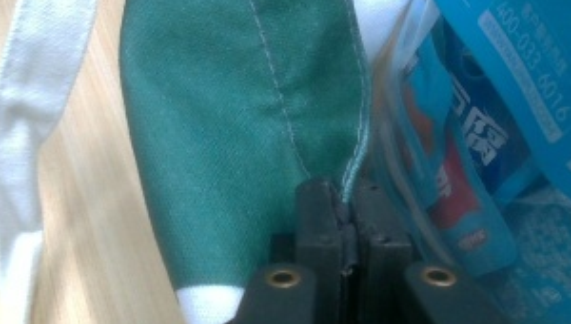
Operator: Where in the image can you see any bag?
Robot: (x=275, y=98)
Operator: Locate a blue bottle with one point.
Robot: blue bottle not found
